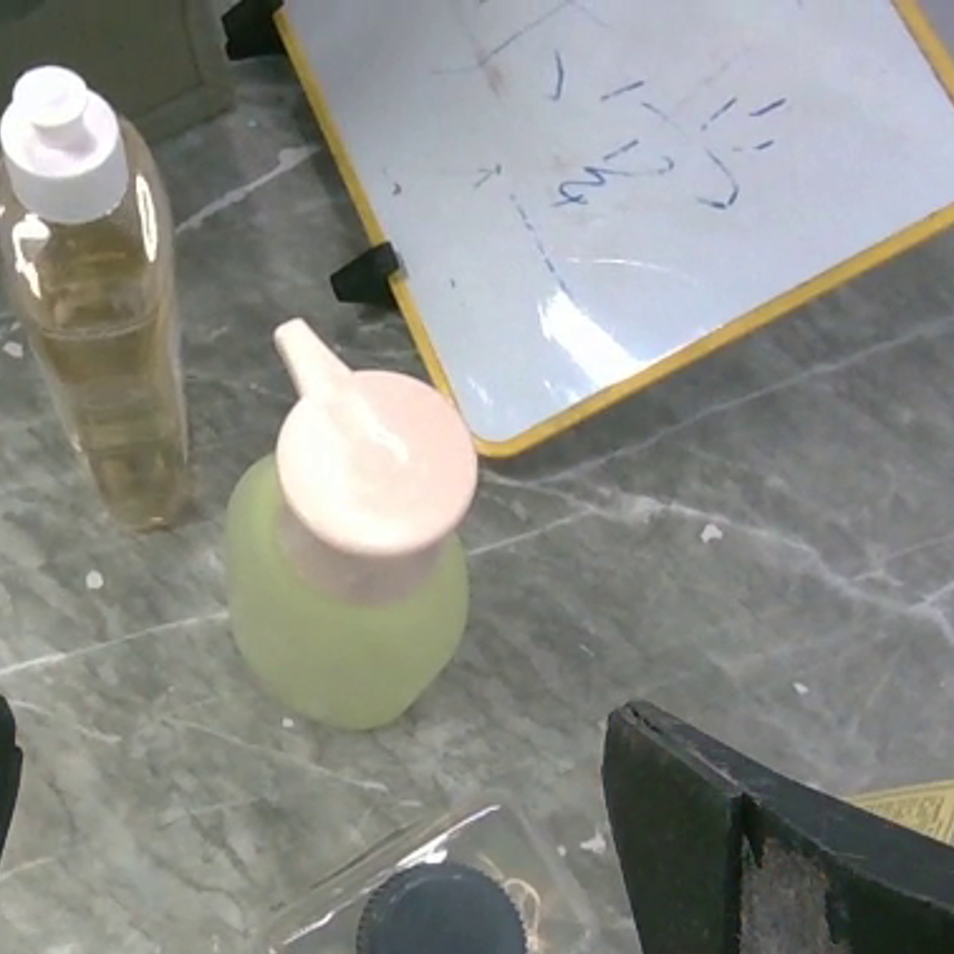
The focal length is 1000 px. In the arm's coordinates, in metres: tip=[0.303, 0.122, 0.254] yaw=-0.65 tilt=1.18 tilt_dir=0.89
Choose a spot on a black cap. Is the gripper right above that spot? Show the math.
Black cap: at (442, 952)
Where the gripper would land: (281, 824)
Gap right in the image ≈ 0.030 m
Gap up in the image ≈ -0.038 m
Image right, in the arm's axes = (cos(yaw), sin(yaw)) = (cos(-0.65), sin(-0.65)) = (0.796, -0.605)
Image up, in the arm's axes = (-sin(yaw), cos(yaw)) = (0.605, 0.796)
Move = gap right × image right + gap up × image up = 0.030 × (0.796, -0.605) + (-0.038) × (0.605, 0.796) = (0.001, -0.048) m
Goal = tip + move = (0.303, 0.122) + (0.001, -0.048) = (0.304, 0.074) m
Length of the move = √(0.001² + (-0.048)²) = 0.048 m
Lined up (within 0.02 m)? 0.048 ≥ 0.02, so no
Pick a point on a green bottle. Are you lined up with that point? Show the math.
Green bottle: at (347, 569)
Where the gripper would land: (281, 824)
Gap right in the image ≈ 0.010 m
Gap up in the image ≈ 0.049 m
Image right, in the arm's axes = (cos(yaw), sin(yaw)) = (cos(-0.65), sin(-0.65)) = (0.796, -0.605)
Image up, in the arm's axes = (-sin(yaw), cos(yaw)) = (0.605, 0.796)
Move = gap right × image right + gap up × image up = 0.010 × (0.796, -0.605) + 0.049 × (0.605, 0.796) = (0.038, 0.033) m
Goal = tip + move = (0.303, 0.122) + (0.038, 0.033) = (0.341, 0.155) m
Length of the move = √(0.038² + 0.033²) = 0.050 m
Lined up (within 0.02 m)? 0.050 ≥ 0.02, so no
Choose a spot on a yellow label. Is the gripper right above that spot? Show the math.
Yellow label: at (930, 808)
Where the gripper would land: (281, 824)
Gap right in the image ≈ 0.195 m
Gap up in the image ≈ 0.000 m
Image right, in the arm's axes = (cos(yaw), sin(yaw)) = (cos(-0.65), sin(-0.65)) = (0.796, -0.605)
Image up, in the arm's axes = (-sin(yaw), cos(yaw)) = (0.605, 0.796)
Move = gap right × image right + gap up × image up = 0.195 × (0.796, -0.605) + 0.000 × (0.605, 0.796) = (0.155, -0.118) m
Goal = tip + move = (0.303, 0.122) + (0.155, -0.118) = (0.458, 0.004) m
Length of the move = √(0.155² + (-0.118)²) = 0.195 m
Lined up (within 0.02 m)? 0.195 ≥ 0.02, so no
